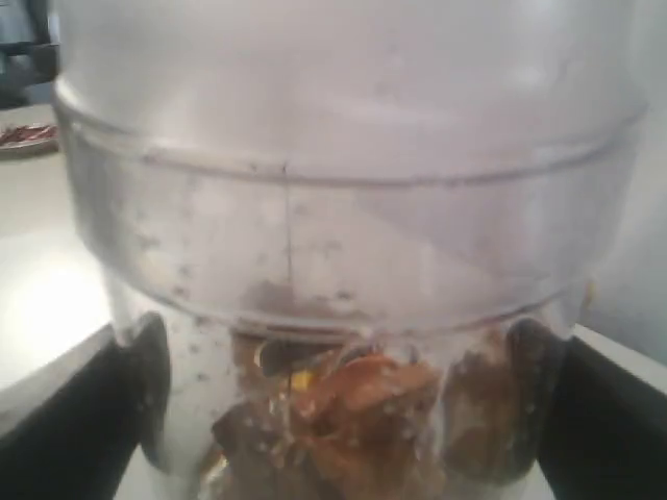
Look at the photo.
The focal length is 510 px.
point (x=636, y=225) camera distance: 53.1cm.
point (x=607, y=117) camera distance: 43.4cm.
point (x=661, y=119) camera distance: 46.8cm.
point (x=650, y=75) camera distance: 45.2cm.
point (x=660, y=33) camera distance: 45.2cm.
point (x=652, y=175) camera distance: 49.3cm.
